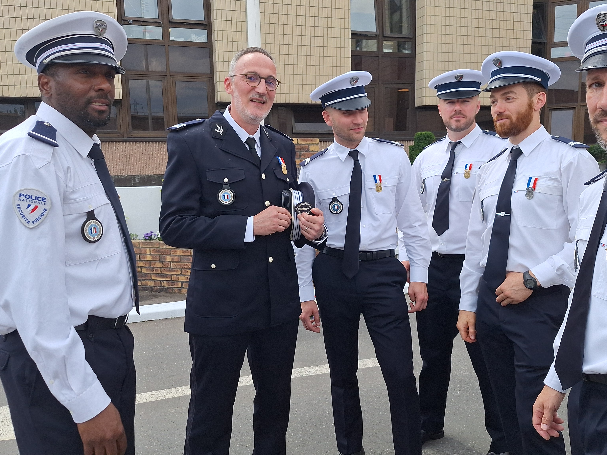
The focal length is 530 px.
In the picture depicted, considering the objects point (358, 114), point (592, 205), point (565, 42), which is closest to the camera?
point (592, 205)

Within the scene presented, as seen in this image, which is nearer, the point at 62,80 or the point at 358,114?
the point at 62,80

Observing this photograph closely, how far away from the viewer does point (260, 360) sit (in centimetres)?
285

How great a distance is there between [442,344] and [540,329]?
1088 millimetres

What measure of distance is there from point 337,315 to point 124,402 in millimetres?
1503

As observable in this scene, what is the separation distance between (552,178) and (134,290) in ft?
6.96

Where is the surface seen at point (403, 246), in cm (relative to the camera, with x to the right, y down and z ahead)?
(71, 13, 374)

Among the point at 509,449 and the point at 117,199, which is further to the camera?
the point at 509,449

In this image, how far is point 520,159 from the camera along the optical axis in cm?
285

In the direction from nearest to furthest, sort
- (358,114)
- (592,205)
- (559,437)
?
1. (592,205)
2. (559,437)
3. (358,114)

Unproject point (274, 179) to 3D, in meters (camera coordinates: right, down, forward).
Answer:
(-0.16, -0.27, 2.90)

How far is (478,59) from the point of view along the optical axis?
14969 millimetres

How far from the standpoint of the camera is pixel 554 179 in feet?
8.91

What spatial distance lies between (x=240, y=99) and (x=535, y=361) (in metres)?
2.01

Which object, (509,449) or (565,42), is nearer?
(509,449)

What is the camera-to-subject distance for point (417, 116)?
15147 millimetres

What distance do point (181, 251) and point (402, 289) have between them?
14.3 ft

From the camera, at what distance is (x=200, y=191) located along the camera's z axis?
274 cm

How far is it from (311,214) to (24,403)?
159 centimetres

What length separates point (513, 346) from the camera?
8.98ft

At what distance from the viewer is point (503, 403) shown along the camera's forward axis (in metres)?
2.83

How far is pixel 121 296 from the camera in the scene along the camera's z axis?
6.70 ft

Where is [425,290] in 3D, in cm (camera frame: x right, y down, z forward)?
(79, 41, 341)
